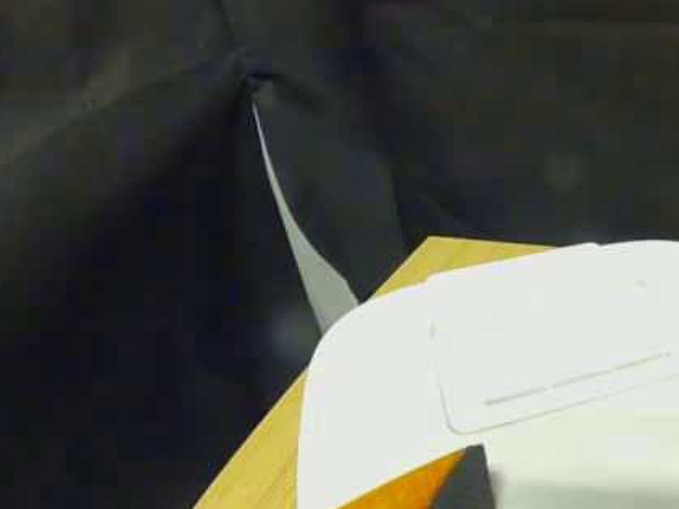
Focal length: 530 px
Operator: Length of the straight line joining the rice cooker at (623,413) and the spot at (294,205)? Roughly is fine.
Robot: 883mm.
Operator: Find the distance between the spot at (294,205) and the camera. Roughly is fine.
Robot: 996mm.
Operator: What's the camera depth reading for the spot at (199,173)? Roughly is fine.
Robot: 838mm.
Operator: Is the rice cooker at (623,413) or the spot at (291,302) the nearer one?
Robot: The rice cooker at (623,413).
Operator: in the picture how much farther away the spot at (336,105) is than the spot at (626,34)
Roughly is fine.
Robot: 423mm.
Operator: Can you tell how much farther the camera is from the spot at (531,105) than from the spot at (437,393)? Roughly is fine.
Robot: 380mm.
Operator: Length of the straight line joining the spot at (437,393) and the spot at (199,173)? Roughly is fine.
Robot: 734mm.
